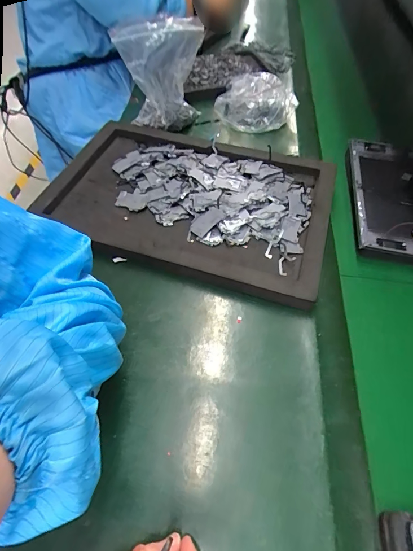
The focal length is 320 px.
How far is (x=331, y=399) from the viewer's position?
13.44 inches

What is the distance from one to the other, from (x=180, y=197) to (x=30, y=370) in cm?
38.4

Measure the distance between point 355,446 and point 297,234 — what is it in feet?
0.87

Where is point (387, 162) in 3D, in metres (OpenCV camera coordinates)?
(0.309, -0.193, 0.552)

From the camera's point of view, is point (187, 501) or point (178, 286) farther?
point (178, 286)

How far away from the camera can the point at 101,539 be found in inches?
10.66

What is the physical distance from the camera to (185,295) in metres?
0.41

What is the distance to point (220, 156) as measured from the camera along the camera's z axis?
1.789 ft

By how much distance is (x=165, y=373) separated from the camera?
0.36 meters

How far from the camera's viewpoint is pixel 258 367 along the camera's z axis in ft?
1.18

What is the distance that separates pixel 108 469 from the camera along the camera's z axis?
0.990ft

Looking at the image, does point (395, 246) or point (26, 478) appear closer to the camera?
point (26, 478)

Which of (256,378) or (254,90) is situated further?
(254,90)

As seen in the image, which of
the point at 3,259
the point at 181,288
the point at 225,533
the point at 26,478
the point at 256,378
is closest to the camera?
the point at 26,478

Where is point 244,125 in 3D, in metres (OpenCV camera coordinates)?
(0.071, -0.282, 0.605)

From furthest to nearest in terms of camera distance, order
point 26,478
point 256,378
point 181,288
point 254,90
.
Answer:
1. point 254,90
2. point 181,288
3. point 256,378
4. point 26,478

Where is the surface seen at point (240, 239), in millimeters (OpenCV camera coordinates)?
(47, -50, 448)

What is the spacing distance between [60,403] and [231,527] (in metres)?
0.23

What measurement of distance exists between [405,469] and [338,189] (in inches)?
14.46

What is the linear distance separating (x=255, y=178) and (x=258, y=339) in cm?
25.7

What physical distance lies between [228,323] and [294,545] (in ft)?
0.69

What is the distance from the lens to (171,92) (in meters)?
0.58

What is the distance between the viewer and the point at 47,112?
876mm
